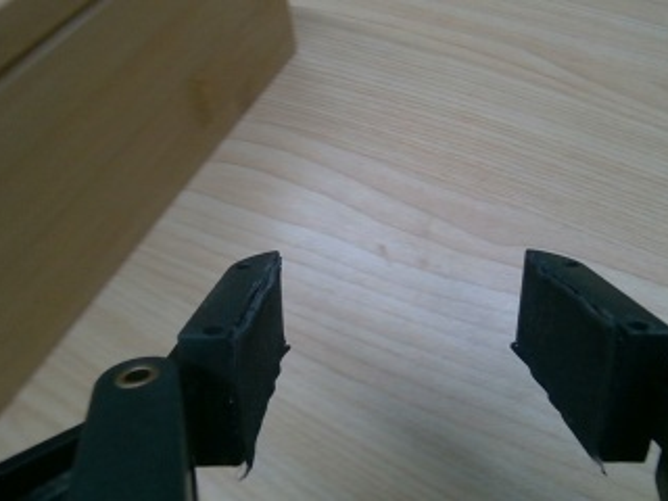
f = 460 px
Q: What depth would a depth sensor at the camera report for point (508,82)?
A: About 21 cm.
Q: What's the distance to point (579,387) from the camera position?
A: About 8 cm.
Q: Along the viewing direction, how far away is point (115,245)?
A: About 17 cm.
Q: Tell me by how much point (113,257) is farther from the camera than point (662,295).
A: About 2 cm.
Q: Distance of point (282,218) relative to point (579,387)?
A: About 13 cm.
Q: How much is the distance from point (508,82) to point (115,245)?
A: About 18 cm.
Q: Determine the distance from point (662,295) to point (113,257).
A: About 19 cm.
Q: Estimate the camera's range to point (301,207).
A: About 18 cm.
